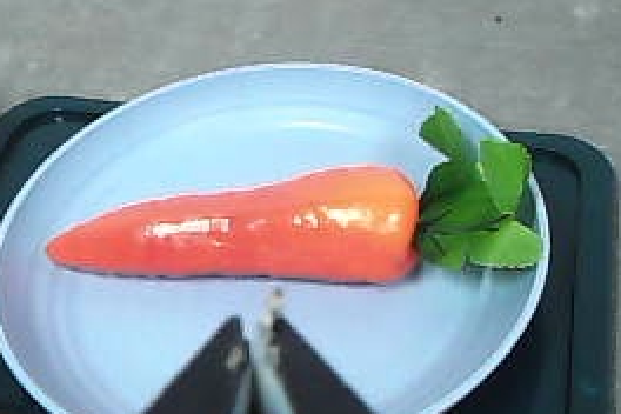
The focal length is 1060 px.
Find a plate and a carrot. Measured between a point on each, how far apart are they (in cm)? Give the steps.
Plate: pixel (123, 346), depth ≈ 37.5 cm
Carrot: pixel (236, 231), depth ≈ 37.4 cm
Difference in the image plane ≈ 5.7 cm
Depth difference = 37.5 − 37.4 = 0.1 cm
Total distance = √(difference in the image plane² + depth difference²) = √(5.7² + 0.1²) = 5.7 cm
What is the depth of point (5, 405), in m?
0.367
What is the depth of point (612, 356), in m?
0.356
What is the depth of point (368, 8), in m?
0.532
